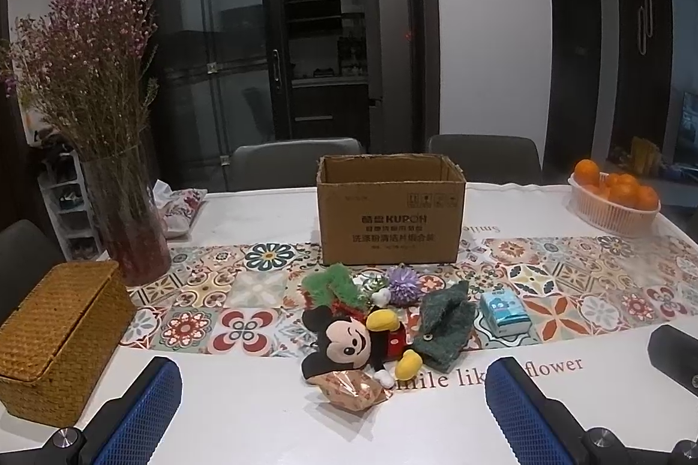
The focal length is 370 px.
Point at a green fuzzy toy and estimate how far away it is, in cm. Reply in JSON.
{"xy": [335, 286], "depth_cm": 49.7}
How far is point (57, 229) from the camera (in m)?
1.740
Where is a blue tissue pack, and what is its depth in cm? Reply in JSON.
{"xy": [506, 319], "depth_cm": 45.2}
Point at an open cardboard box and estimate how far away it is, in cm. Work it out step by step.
Location: (392, 217)
Edge pixels: (317, 210), (464, 208)
Span in pixels = √((464 - 317)² + (210 - 208)²) = 147 px
Actual span ≈ 23.5 cm
Depth = focal length · actual span / span in pixels = 370 · 23.5 / 147 = 59.1 cm
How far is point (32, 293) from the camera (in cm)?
44.4
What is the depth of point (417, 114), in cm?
177.0
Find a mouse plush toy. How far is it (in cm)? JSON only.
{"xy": [359, 343], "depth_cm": 41.7}
